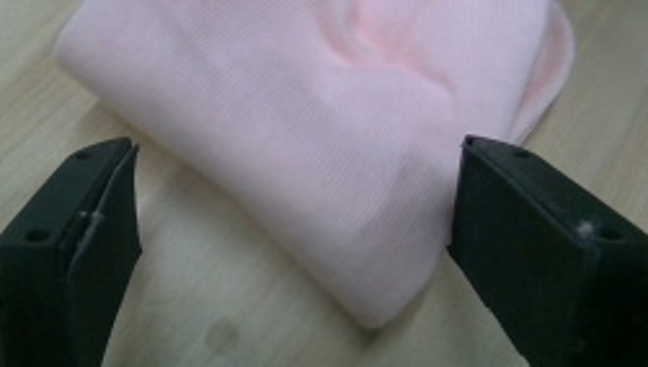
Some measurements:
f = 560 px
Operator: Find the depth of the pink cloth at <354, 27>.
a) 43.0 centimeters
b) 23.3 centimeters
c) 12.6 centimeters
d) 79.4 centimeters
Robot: c
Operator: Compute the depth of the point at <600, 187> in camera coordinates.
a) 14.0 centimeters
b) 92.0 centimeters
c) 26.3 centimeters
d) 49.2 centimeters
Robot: a
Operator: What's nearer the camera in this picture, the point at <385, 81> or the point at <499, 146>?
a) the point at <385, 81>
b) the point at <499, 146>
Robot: b
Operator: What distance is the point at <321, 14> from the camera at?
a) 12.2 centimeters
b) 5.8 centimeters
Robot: a
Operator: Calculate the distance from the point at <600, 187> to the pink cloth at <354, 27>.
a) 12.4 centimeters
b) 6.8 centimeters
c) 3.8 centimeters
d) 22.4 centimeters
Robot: b
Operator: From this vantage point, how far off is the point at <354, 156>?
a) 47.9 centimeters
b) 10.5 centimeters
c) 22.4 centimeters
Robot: b
